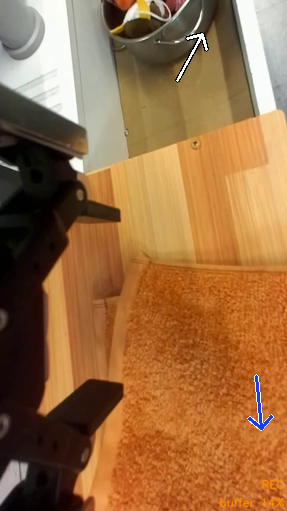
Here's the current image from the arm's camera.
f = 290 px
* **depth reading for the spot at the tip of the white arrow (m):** 0.31
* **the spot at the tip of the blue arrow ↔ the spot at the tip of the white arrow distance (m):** 0.36
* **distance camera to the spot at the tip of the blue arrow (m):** 0.19
